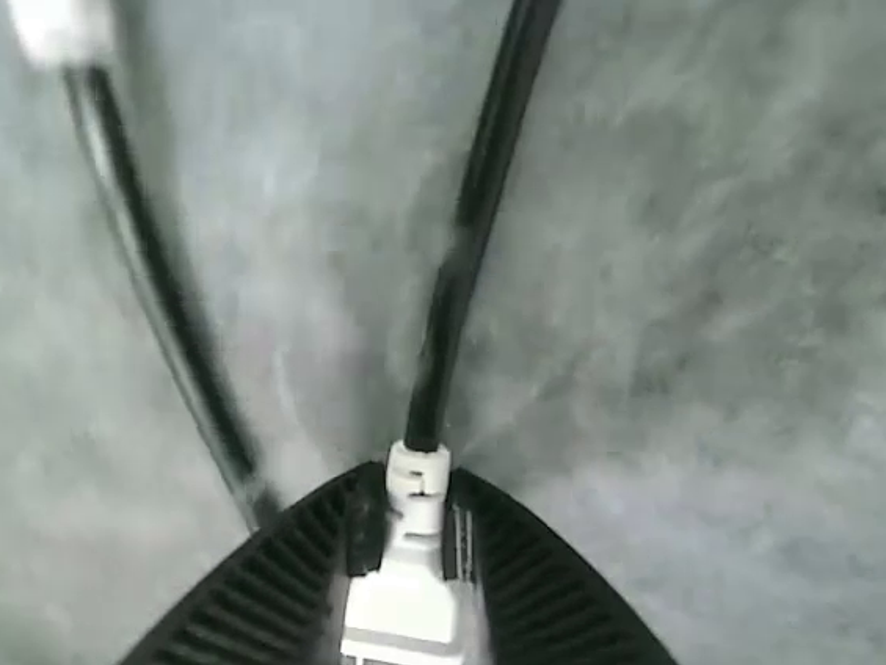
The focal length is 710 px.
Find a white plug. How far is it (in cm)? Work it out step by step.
Pixel: (61, 32)
Opposite edges: (18, 34), (115, 34)
Apparent size = 115 - 18 = 97 px
Real size ≈ 1.3 cm
Distance from the camera = focal length * real size / apparent size = 710 * 1.3 / 97 = 9.5 cm
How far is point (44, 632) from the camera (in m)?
0.159
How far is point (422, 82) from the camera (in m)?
0.097
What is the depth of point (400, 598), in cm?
12.5
